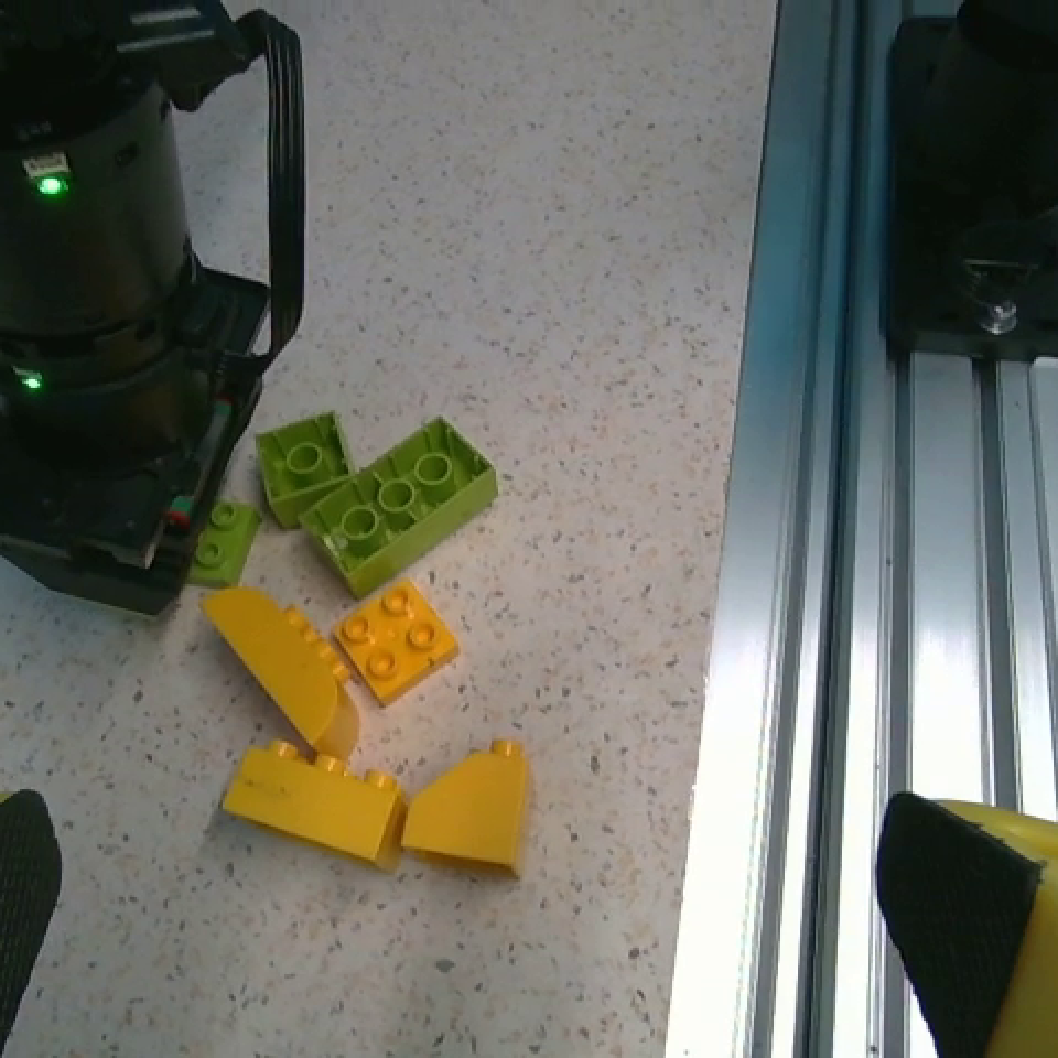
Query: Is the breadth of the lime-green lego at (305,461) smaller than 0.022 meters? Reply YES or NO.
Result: NO
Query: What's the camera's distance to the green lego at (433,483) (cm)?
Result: ~29.8 centimeters
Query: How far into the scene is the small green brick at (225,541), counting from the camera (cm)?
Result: ~31.4 centimeters
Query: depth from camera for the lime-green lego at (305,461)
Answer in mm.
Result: ~318 millimeters
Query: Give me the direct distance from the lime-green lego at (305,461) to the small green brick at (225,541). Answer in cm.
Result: ~4.1 centimeters
